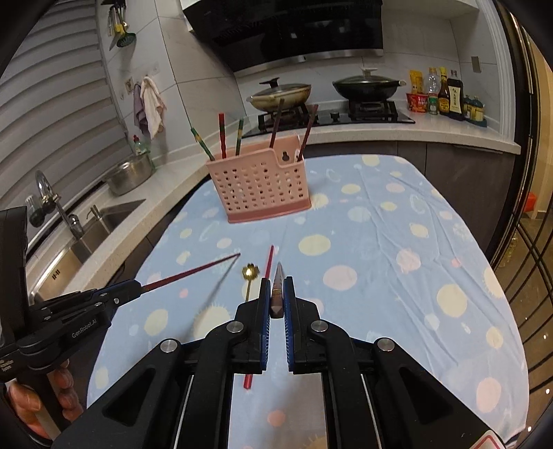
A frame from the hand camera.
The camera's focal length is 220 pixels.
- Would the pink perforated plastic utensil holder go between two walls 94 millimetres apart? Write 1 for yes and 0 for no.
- 0
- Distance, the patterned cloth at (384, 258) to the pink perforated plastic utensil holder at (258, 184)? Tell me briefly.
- About 261 millimetres apart.
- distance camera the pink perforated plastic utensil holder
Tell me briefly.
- About 402 millimetres from the camera.
